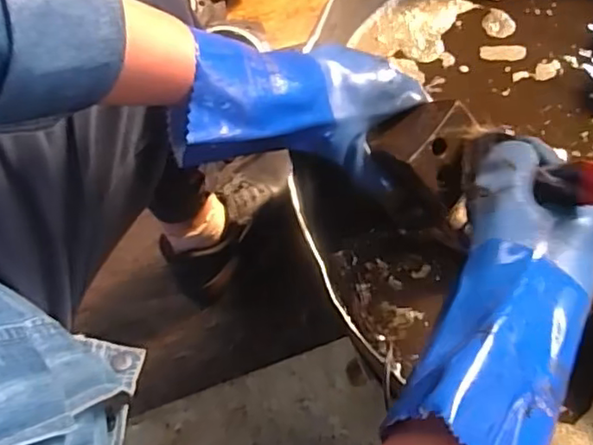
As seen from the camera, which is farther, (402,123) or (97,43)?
(402,123)

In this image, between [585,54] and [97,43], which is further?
[585,54]

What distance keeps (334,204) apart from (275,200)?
316mm

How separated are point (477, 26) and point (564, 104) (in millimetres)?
138

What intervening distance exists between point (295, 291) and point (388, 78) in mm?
455

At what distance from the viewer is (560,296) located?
12.23 inches

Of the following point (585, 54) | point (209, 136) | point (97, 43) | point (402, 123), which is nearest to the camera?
point (97, 43)

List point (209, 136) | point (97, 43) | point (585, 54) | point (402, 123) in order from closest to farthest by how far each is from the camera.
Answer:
point (97, 43)
point (209, 136)
point (402, 123)
point (585, 54)

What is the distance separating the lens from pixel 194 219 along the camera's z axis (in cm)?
80.0

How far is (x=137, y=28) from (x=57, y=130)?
0.13m

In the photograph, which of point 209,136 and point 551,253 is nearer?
point 551,253

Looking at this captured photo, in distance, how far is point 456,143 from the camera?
1.618ft

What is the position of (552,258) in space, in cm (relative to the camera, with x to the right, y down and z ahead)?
(14.7, 2.1, 32.1)

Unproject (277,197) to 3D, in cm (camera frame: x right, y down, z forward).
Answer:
(-2.2, -3.8, 89.8)

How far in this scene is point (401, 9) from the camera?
0.66m

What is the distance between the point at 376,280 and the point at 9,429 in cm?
35.1

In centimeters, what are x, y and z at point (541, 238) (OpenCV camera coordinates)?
(14.0, 1.0, 32.2)

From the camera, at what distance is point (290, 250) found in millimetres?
901

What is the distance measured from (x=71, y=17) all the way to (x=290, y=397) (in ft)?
2.05

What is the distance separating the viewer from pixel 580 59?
23.75 inches

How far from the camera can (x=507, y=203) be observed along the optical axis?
34.1 centimetres

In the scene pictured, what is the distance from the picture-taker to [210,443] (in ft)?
2.80

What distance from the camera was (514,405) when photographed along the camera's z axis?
0.923 feet
